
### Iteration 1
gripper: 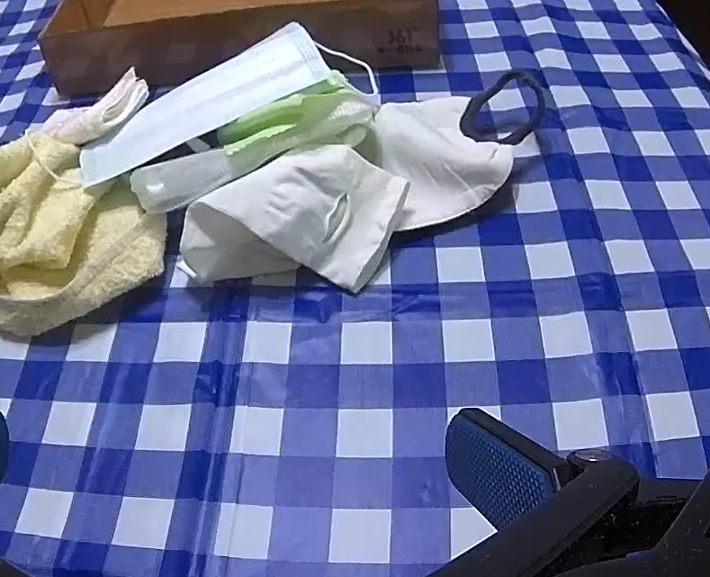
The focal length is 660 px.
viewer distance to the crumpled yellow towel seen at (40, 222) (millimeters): 384
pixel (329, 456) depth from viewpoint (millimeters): 324

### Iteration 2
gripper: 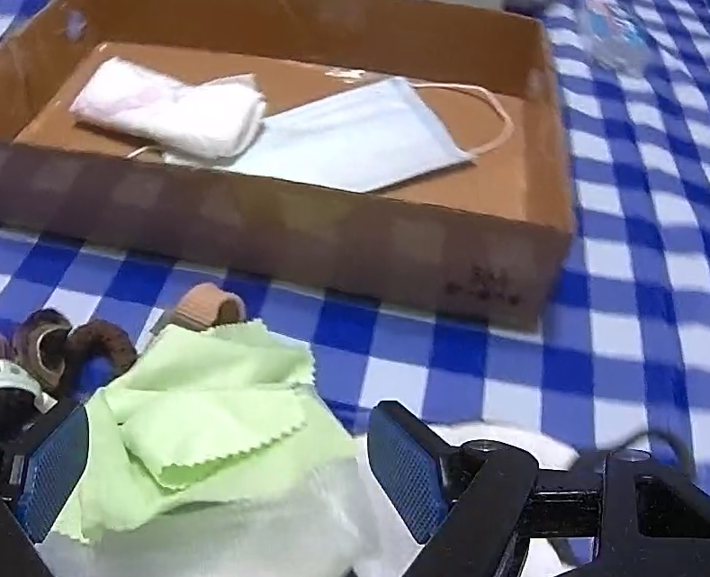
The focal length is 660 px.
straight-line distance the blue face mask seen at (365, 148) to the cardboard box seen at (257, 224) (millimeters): 120
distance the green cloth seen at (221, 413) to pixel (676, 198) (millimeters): 340
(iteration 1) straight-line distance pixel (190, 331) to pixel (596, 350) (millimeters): 229

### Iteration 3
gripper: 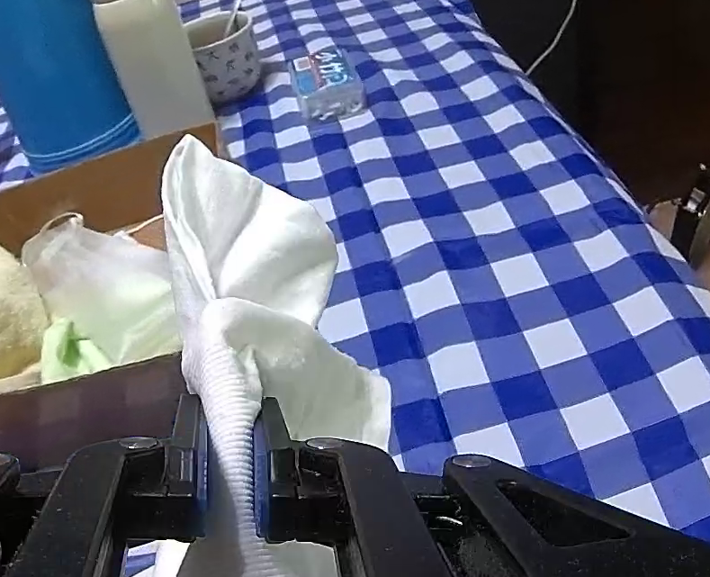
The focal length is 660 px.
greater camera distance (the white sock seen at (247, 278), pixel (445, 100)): pixel (445, 100)
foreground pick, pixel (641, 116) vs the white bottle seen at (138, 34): white bottle seen at (138, 34)
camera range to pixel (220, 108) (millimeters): 600
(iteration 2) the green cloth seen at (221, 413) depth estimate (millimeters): 210

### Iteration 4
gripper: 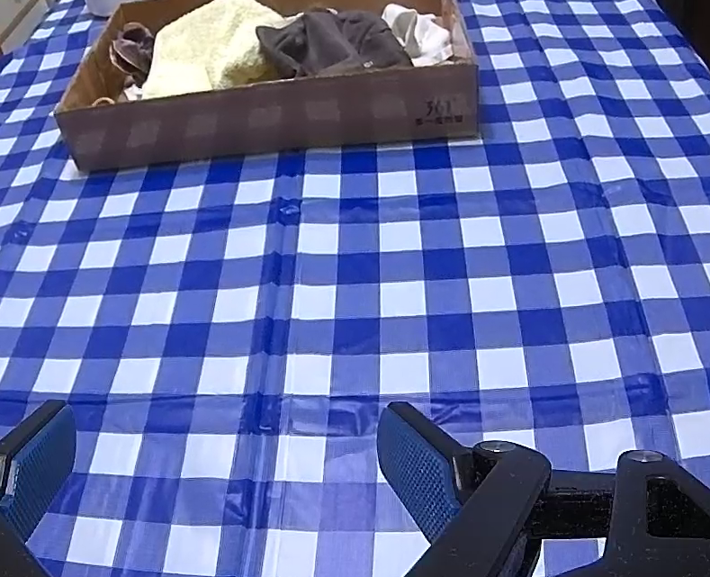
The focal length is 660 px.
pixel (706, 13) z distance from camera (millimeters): 2063
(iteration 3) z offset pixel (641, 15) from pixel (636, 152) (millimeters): 562
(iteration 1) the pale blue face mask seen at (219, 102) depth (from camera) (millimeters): 410
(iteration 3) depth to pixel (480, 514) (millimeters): 79
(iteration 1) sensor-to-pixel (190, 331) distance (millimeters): 376
